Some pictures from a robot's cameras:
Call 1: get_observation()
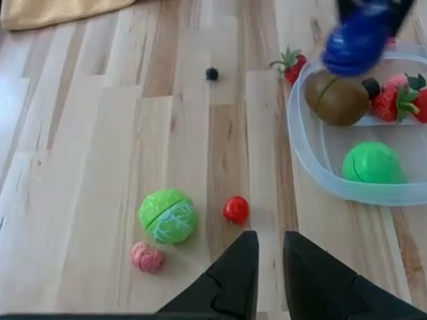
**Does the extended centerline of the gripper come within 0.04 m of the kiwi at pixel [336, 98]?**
No

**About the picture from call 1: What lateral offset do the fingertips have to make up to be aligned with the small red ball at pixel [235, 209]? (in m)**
0.021 left

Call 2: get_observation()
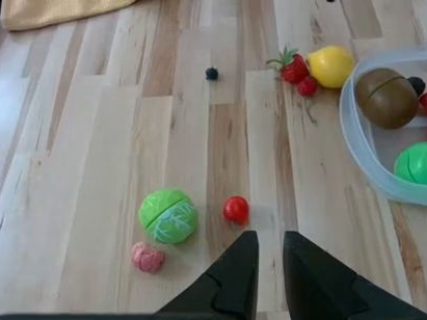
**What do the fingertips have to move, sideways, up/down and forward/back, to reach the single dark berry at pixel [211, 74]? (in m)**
0.052 left; 0.049 up; 0.318 forward

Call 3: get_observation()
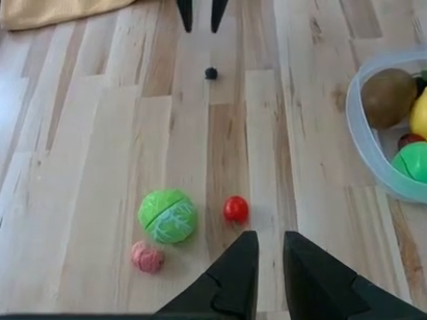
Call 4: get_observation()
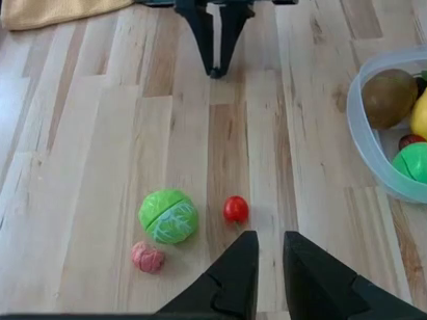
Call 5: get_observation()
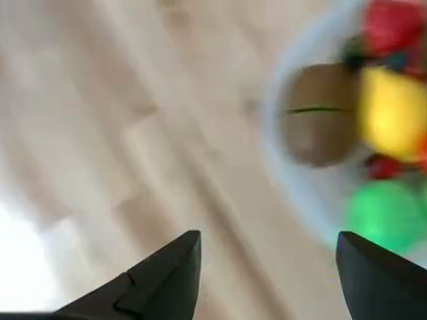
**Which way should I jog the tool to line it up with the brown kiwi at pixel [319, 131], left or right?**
right

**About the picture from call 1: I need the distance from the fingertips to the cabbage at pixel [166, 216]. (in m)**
0.198

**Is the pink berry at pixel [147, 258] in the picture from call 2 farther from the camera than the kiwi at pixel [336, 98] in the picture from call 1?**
No

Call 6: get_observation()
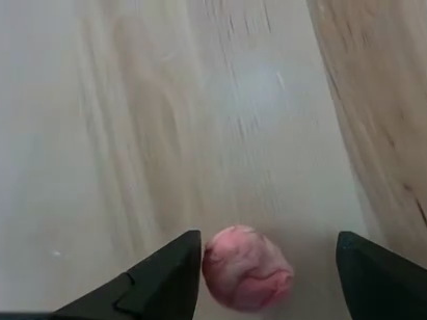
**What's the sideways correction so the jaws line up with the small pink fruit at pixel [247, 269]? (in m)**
0.010 left

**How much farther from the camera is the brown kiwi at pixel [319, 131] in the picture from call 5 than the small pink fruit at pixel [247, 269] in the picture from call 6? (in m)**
0.105

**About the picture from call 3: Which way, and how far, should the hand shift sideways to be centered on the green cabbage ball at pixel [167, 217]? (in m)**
0.075 left

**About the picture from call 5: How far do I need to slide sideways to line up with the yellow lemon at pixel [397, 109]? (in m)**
0.076 right

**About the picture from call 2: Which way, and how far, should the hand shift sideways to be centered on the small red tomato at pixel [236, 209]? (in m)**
0.019 left

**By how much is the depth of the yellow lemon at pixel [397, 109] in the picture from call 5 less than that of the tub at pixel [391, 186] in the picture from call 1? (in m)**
0.103

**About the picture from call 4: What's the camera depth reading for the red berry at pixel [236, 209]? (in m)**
0.301

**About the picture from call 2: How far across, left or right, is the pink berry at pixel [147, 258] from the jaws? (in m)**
0.094 left

